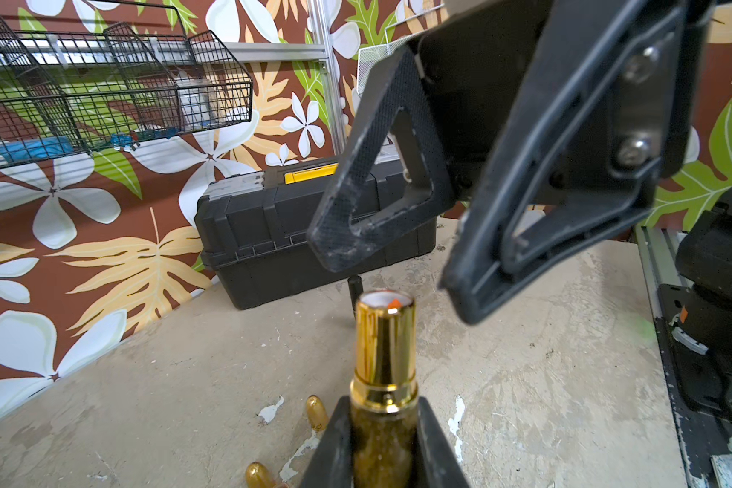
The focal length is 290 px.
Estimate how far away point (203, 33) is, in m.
0.493
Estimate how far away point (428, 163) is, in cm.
12.1
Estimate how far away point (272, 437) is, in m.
0.311
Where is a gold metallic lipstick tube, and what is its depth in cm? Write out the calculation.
Position in the image: (384, 382)
Edge pixels: (351, 400), (417, 400)
Span in pixels = 417 - 351 = 66 px
Real span: about 1.8 cm
Distance from the camera = focal length * real span / span in pixels = 290 * 1.8 / 66 = 7.9 cm
